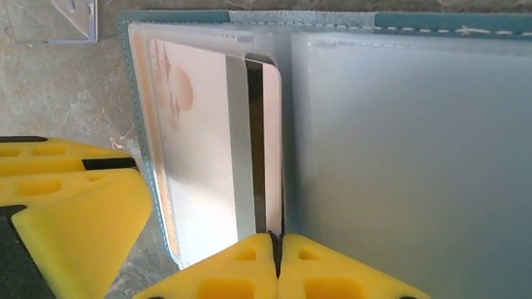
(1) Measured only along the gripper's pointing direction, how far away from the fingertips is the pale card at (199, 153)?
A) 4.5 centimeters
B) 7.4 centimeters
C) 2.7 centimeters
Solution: C) 2.7 centimeters
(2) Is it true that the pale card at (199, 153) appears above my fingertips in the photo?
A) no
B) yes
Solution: B) yes
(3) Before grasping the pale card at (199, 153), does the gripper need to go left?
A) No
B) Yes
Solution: B) Yes
